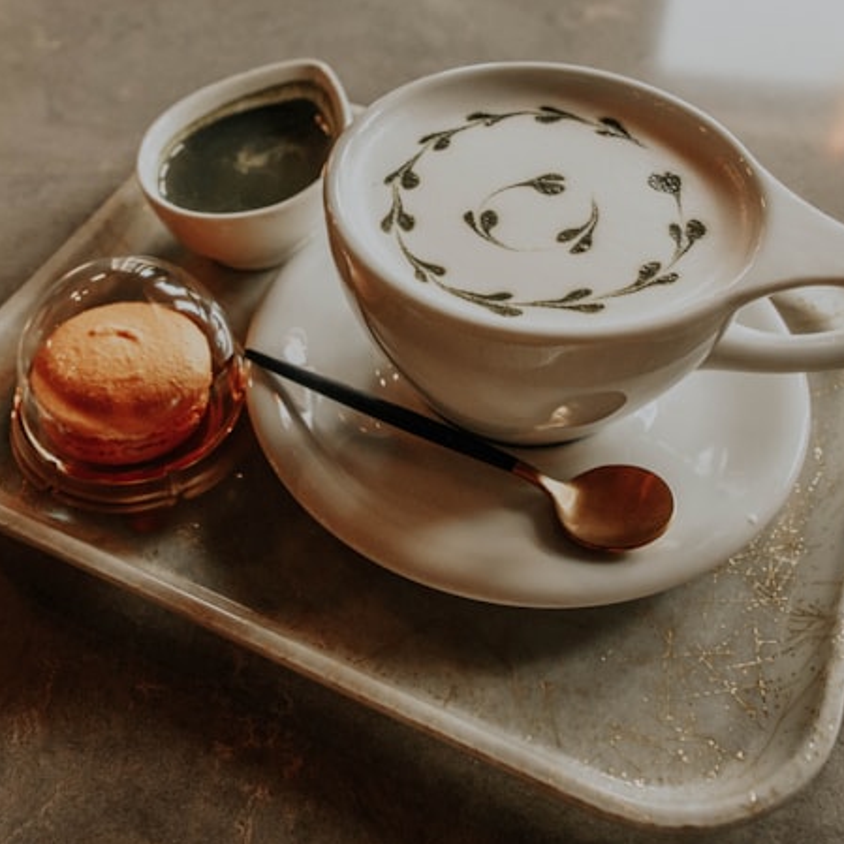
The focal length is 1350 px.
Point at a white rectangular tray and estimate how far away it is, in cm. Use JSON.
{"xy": [474, 664], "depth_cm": 31.8}
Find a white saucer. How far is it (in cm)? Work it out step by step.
Location: (495, 508)
Opposite edges: (254, 422), (781, 504)
Apparent size = sqrt((781 - 254)**2 + (504 - 422)**2) = 533 px
Real size ~ 13.5 cm
Distance from the camera = focal length * real size / apparent size = 1350 * 13.5 / 533 = 34.2 cm
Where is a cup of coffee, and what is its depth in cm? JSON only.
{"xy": [589, 249], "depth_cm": 32.6}
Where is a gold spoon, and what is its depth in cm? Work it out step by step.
Location: (574, 500)
Opposite edges: (247, 354), (668, 527)
Apparent size = sqrt((668 - 247)**2 + (527 - 354)**2) = 455 px
Real size ~ 11.1 cm
Distance from the camera = focal length * real size / apparent size = 1350 * 11.1 / 455 = 32.9 cm
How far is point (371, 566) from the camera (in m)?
0.336
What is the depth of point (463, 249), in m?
0.327
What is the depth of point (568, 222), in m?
0.332
